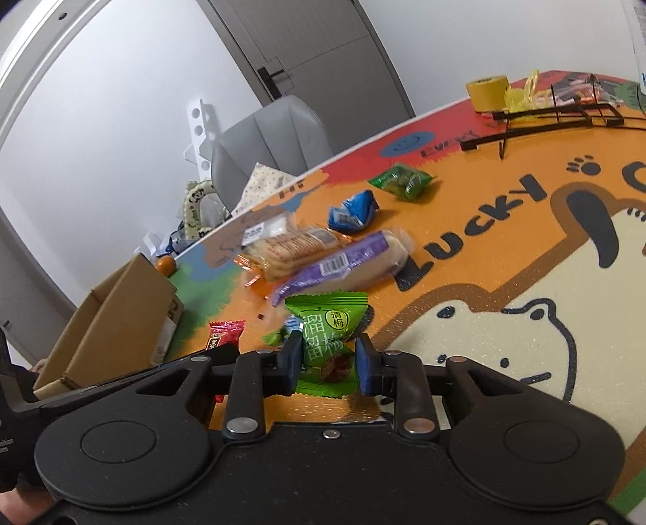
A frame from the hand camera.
Question: Please tell me the depth of pixel column 194, row 43 as seen from the camera. No need to be exact.
Answer: 137 cm from the camera.

Question: What is the depth value of pixel column 318, row 234? No need to be exact.
Answer: The depth is 29 cm.

Question: I want to know how far pixel column 280, row 193 is from the camera. No need to be exact.
Answer: 55 cm.

Question: Looking at this photo, is pixel column 354, row 488 or pixel column 138, row 278 farther from where the picture was taken?
Answer: I think pixel column 138, row 278.

Question: Which of these two is further from the camera: pixel column 504, row 214, pixel column 369, row 69?
Answer: Pixel column 369, row 69 is the more distant one.

